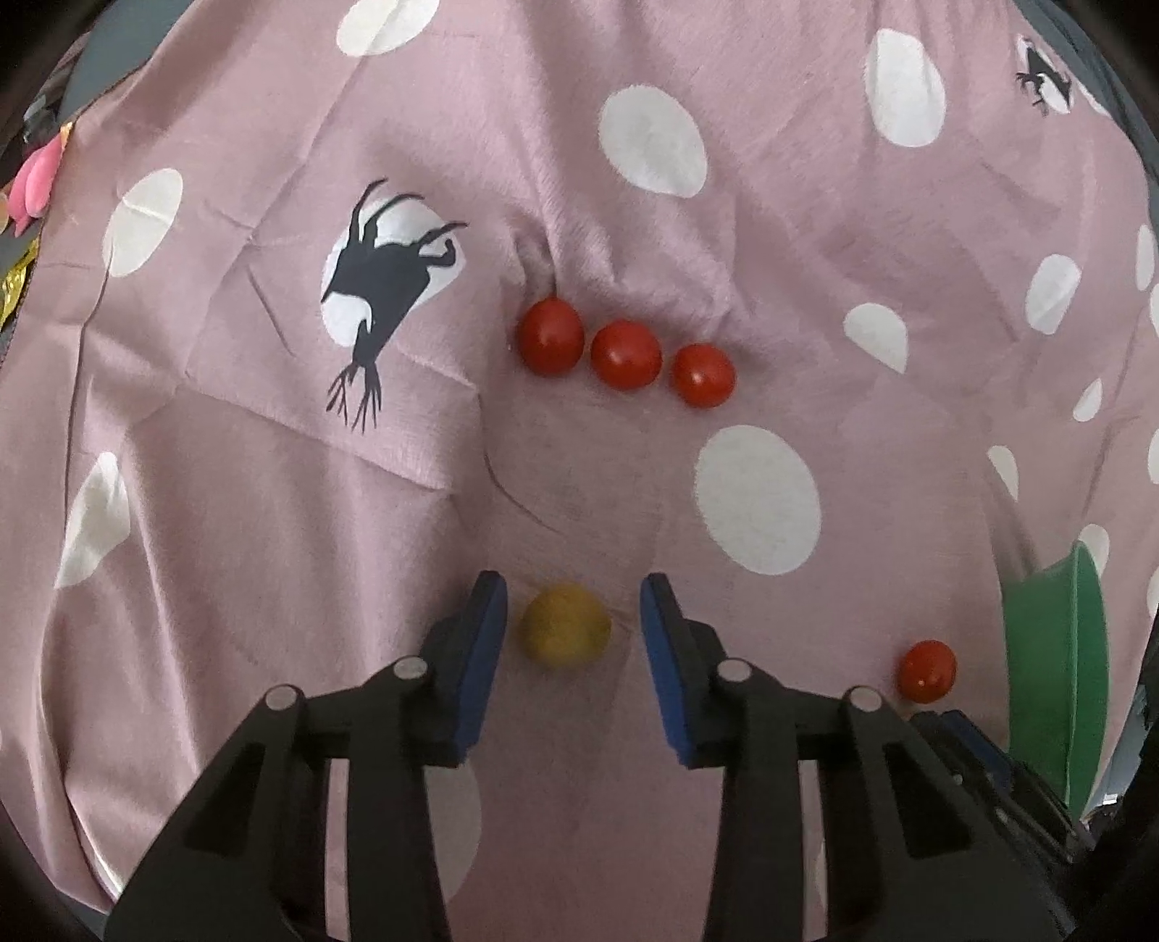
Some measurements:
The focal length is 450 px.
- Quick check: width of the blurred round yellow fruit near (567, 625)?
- 0.025 metres
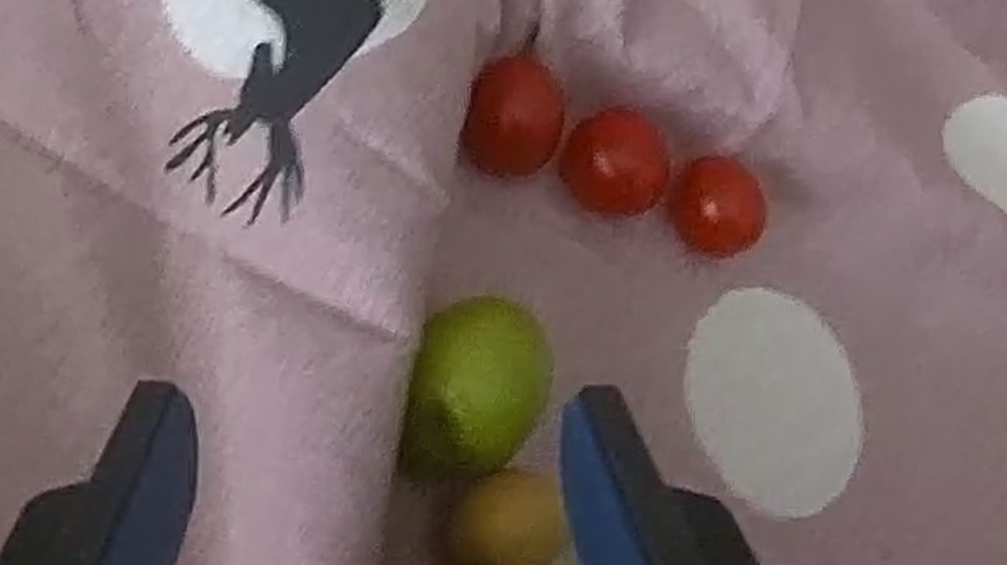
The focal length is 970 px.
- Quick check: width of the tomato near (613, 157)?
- 0.031 metres
